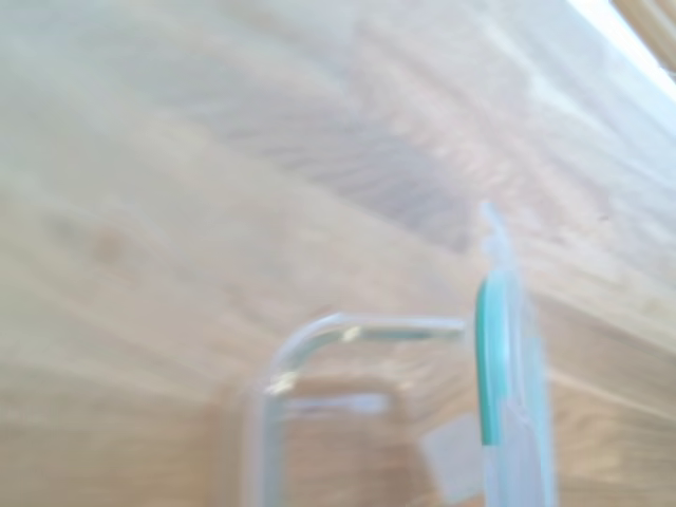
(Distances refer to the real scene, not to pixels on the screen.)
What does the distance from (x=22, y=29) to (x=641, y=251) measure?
1.456 ft

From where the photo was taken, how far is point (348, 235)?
0.303m

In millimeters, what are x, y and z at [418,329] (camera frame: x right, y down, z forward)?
(36, 36, 320)

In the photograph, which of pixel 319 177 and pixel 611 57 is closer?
pixel 319 177

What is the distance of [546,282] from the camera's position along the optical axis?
40.3 centimetres

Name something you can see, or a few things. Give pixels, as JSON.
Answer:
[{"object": "lid", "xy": [506, 369]}]

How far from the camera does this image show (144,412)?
225mm

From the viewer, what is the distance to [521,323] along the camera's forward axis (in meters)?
0.374

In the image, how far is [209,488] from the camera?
0.235 metres

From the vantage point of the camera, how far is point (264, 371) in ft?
0.848

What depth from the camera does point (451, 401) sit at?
325 millimetres

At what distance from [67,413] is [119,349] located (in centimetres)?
2.7

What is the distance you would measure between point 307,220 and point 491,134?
0.541 ft

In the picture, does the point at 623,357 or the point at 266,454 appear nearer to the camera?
the point at 266,454

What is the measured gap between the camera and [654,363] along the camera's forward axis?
0.471 m

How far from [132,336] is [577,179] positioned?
0.343 m

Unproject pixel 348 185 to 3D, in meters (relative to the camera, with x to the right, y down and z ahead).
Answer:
(0.001, -0.035, 0.310)

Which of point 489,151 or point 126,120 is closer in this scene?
point 126,120
